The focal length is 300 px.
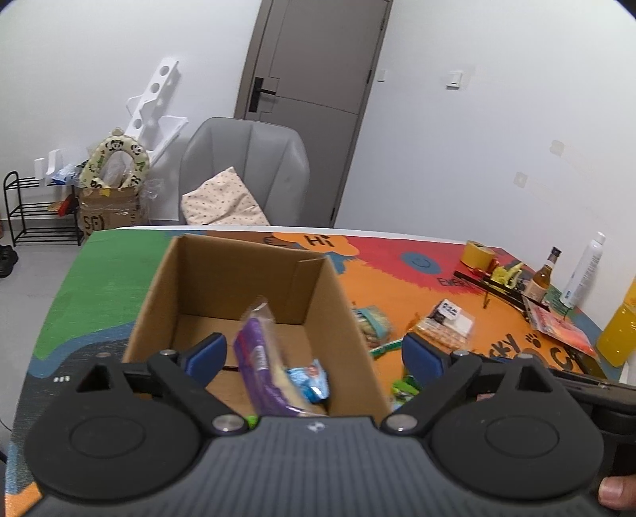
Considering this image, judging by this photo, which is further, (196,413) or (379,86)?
(379,86)

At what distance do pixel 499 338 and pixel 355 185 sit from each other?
173.6 cm

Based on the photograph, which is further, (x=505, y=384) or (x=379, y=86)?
(x=379, y=86)

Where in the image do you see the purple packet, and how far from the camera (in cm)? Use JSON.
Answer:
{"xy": [258, 358], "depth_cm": 21.8}

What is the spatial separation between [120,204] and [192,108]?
72.2cm

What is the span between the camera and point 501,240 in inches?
37.95

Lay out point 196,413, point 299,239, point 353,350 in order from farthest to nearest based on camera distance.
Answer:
point 299,239 > point 353,350 > point 196,413

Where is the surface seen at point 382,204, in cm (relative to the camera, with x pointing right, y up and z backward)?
(40.3, 36.5, -171.5)

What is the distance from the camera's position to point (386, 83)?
5.319ft

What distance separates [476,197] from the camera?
3.516ft

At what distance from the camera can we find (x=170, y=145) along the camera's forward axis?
5.151ft

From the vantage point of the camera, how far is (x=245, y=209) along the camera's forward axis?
1.013 meters

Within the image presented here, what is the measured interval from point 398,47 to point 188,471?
210.7cm

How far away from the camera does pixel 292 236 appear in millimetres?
566

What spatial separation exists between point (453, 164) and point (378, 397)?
1.291 m

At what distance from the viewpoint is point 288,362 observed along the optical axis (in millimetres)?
284

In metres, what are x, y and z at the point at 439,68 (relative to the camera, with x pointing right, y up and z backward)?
(0.645, 1.015, -1.177)

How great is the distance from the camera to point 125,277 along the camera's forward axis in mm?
339

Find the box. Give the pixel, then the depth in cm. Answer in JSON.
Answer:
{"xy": [239, 286], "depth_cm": 30.0}
